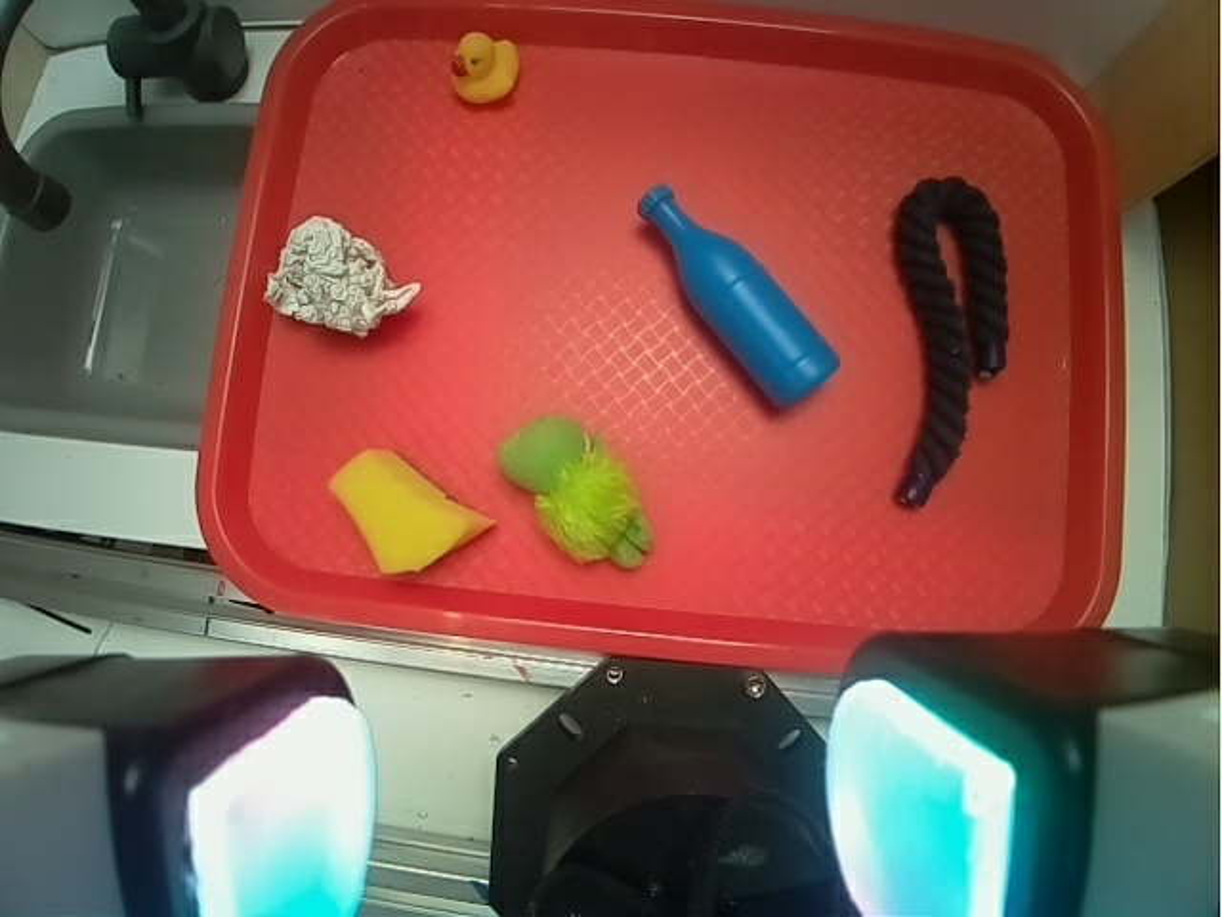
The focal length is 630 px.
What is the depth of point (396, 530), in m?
0.265
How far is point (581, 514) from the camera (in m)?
0.256
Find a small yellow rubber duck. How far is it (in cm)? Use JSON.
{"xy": [484, 67], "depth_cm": 29.1}
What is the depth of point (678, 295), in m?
0.293
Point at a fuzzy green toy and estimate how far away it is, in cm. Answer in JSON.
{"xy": [573, 490], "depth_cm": 25.6}
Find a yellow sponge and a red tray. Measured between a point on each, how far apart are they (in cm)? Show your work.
Yellow sponge: pixel (405, 512), depth ≈ 26.4 cm
Red tray: pixel (1068, 287), depth ≈ 28.6 cm
Difference across the image ≈ 32.7 cm
Depth difference = 28.6 − 26.4 = 2.2 cm
Distance = √(difference across the image² + depth difference²) = √(32.7² + 2.2²) = 32.8 cm
